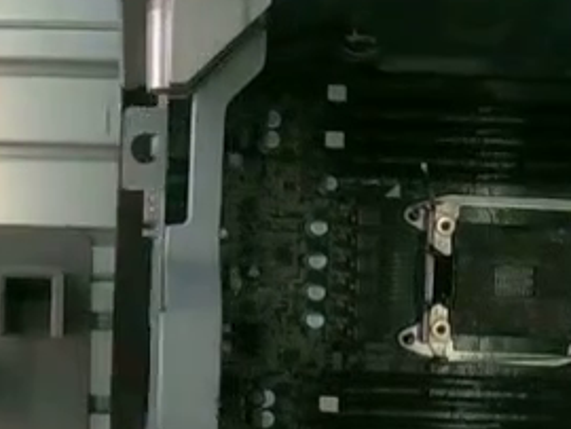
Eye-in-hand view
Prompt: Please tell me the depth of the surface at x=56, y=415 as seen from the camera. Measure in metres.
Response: 0.373 m.

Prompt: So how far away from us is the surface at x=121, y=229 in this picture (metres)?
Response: 0.374 m.

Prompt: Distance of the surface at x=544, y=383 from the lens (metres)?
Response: 0.402 m.

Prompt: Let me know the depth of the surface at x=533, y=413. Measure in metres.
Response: 0.399 m.

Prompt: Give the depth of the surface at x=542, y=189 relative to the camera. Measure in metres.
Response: 0.410 m.

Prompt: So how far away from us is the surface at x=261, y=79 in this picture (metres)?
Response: 0.393 m.

